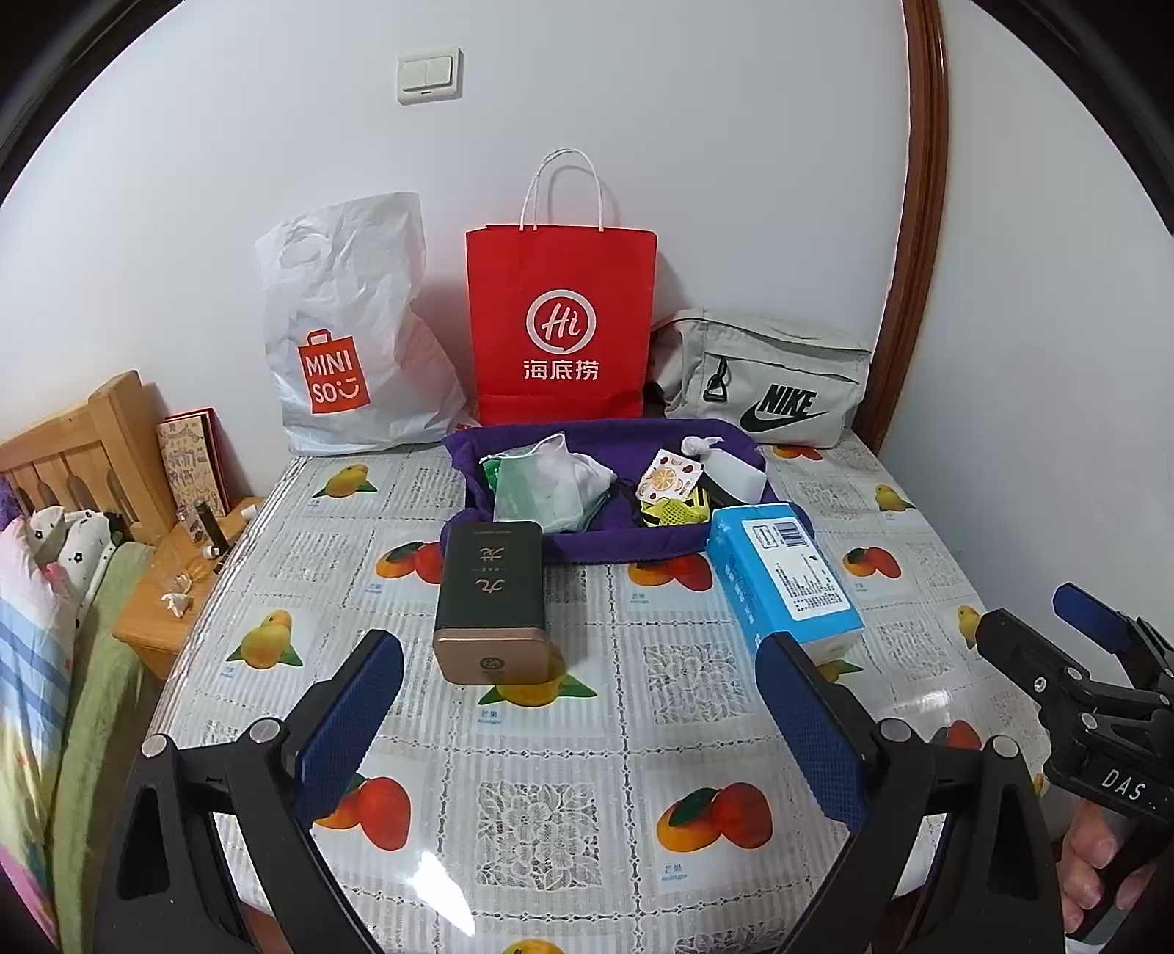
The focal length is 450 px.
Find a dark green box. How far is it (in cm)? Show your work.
Location: (492, 599)
Endpoints: (437, 605), (544, 603)
Apparent span = √((544 − 437)² + (605 − 603)²) = 107 px
Physical span ≈ 7.7 cm
Distance from the camera = focal length × physical span ÷ apparent span = 450 × 7.7 ÷ 107 = 32.4 cm
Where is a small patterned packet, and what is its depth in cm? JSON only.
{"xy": [665, 474], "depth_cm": 47.8}
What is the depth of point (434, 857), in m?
0.213
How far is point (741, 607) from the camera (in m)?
0.370
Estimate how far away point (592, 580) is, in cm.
41.3
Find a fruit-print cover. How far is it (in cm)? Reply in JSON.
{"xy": [566, 808], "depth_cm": 25.2}
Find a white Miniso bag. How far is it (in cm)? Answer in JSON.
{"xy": [345, 331], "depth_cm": 41.9}
